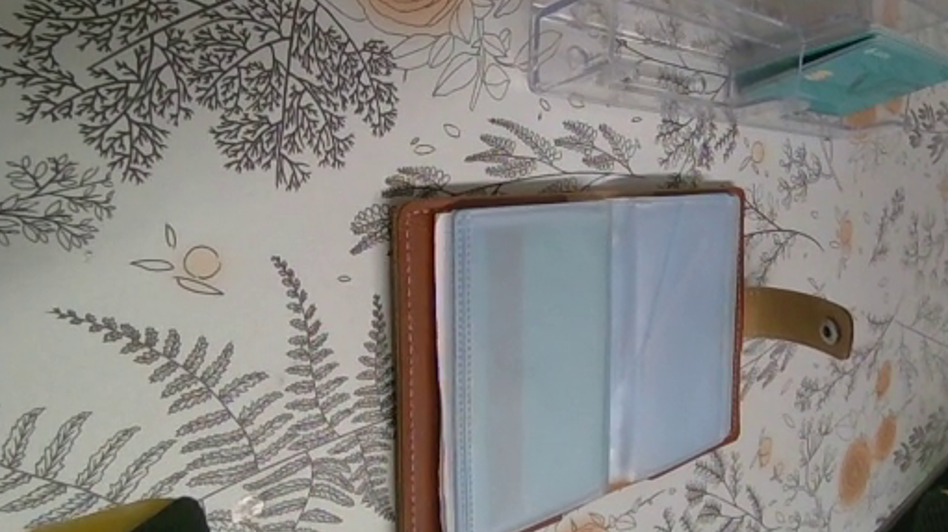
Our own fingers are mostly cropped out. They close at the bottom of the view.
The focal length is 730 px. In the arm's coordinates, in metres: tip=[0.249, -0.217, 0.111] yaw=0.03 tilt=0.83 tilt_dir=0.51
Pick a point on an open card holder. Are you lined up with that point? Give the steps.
Open card holder: pixel (577, 375)
Where the gripper would land if lowered vertically: (259, 386)
Error right in the picture: about 0.093 m
Error up in the picture: about -0.013 m
Picture right, in the arm's axes = (cos(yaw), sin(yaw)) = (cos(0.03), sin(0.03)) = (1.000, 0.030)
Picture up, in the arm's axes = (-sin(yaw), cos(yaw)) = (-0.030, 1.000)
Move = error right * picture right + error up * picture up = 0.093 * (1.000, 0.030) + (-0.013) * (-0.030, 1.000) = (0.093, -0.010) m
New position = tip + move = (0.249, -0.217) + (0.093, -0.010) = (0.342, -0.227) m
Length of the move = sqrt(0.093^2 + (-0.010)^2) = 0.094 m
Lined up (within 0.02 m)? 0.094 >= 0.02, so no
